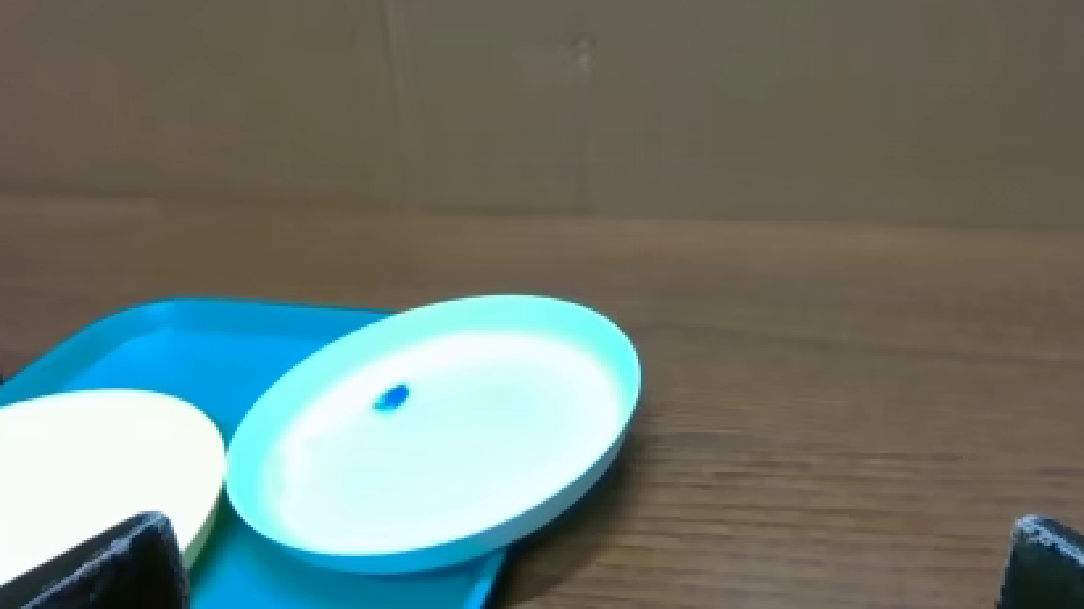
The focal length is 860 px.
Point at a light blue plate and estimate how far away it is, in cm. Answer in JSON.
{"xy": [433, 433], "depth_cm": 40.5}
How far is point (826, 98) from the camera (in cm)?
57.4
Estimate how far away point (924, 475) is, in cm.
36.6
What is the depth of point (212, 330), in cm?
52.1
